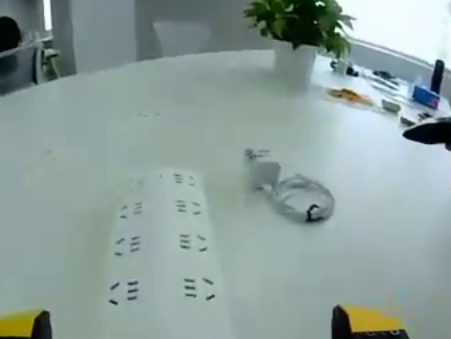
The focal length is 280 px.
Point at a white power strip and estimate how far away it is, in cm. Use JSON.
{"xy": [164, 291], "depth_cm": 18.0}
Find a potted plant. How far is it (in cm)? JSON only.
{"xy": [307, 24], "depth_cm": 68.3}
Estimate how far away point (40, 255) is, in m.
0.24
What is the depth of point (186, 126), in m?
0.49
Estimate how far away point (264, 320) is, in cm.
18.9
